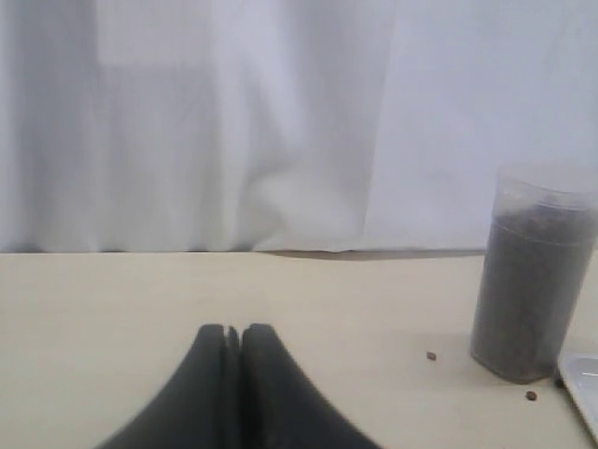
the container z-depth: 46.8 cm.
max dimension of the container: 18.7 cm.
